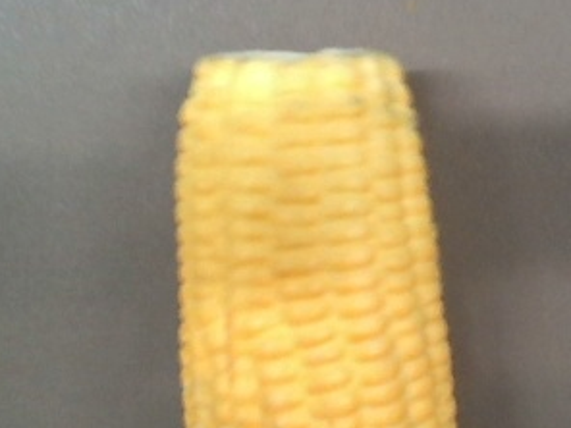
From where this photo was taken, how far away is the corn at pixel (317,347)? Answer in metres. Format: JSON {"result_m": 0.116}
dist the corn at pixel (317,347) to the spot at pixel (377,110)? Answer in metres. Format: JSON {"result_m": 0.038}
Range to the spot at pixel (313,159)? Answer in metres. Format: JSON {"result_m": 0.115}
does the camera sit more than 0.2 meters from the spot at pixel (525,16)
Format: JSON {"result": false}
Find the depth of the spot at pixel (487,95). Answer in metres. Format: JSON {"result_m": 0.143}
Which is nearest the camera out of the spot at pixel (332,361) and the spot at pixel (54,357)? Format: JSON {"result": "spot at pixel (332,361)"}
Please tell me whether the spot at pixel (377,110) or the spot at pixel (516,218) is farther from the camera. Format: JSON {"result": "spot at pixel (516,218)"}
